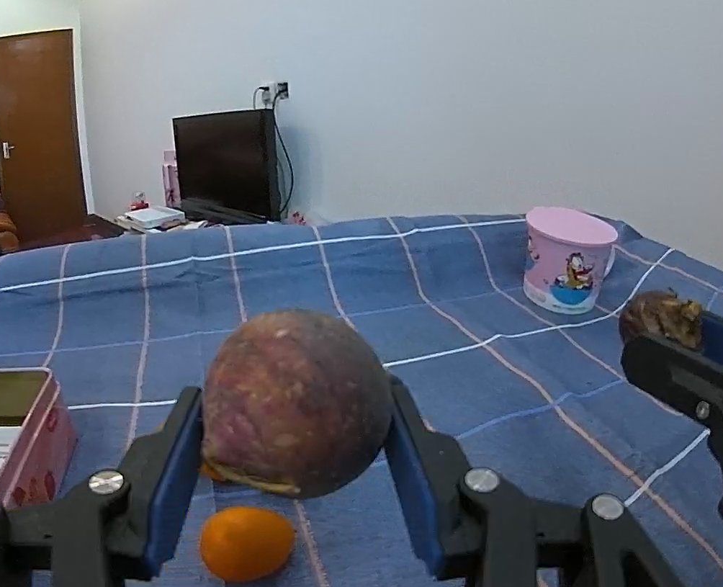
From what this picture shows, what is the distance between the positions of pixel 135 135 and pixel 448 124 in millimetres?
2389

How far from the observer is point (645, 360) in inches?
4.90

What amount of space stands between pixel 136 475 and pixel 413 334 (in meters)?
0.310

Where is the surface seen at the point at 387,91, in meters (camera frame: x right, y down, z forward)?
(0.101, -0.645, 1.317)

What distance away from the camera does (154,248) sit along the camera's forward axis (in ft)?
1.325

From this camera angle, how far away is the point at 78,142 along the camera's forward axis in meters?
3.436

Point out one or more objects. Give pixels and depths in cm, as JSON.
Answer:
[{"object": "round purple-brown fruit", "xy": [296, 402], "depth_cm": 9.0}, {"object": "worktop", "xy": [450, 312], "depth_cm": 41.4}]

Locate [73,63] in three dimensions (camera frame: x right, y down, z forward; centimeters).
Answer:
(-268.3, -224.7, 314.3)

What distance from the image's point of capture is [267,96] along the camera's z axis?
5.428 feet

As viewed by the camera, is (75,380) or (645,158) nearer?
(75,380)

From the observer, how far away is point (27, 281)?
13.80 inches

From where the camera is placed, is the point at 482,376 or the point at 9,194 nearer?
the point at 482,376

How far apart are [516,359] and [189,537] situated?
257mm

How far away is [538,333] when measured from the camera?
0.375 metres

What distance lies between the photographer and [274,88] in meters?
1.625

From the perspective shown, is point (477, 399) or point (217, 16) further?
point (217, 16)

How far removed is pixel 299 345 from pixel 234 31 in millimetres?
2070

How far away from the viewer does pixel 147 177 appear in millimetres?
2668
